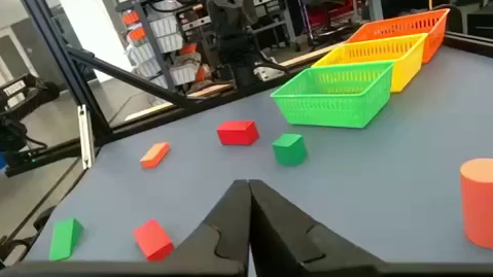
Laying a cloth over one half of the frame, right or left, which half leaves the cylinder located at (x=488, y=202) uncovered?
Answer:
Left.
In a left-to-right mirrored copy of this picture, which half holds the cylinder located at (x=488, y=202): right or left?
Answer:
Left.
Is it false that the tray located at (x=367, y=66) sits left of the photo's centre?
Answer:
Yes.
